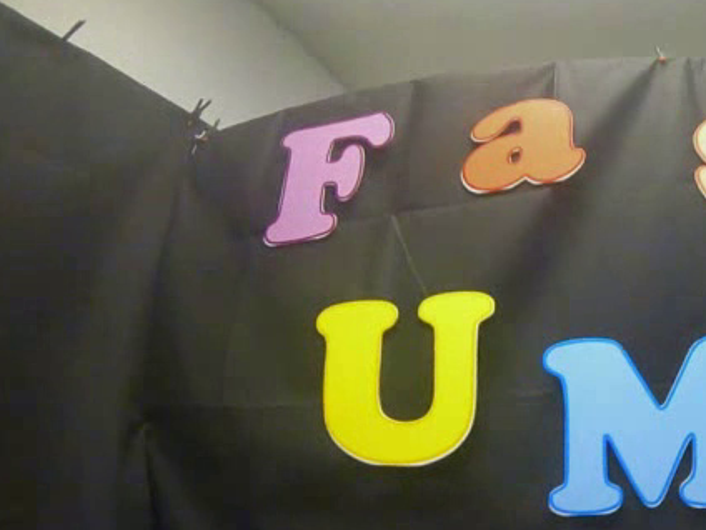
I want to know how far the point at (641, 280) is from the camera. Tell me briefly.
About 78.1 centimetres from the camera.
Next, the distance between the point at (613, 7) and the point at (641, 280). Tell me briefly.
Roughly 185.7 centimetres in a straight line.
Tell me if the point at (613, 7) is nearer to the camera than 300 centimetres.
yes
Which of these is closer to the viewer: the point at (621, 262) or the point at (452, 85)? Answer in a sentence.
That's the point at (621, 262).
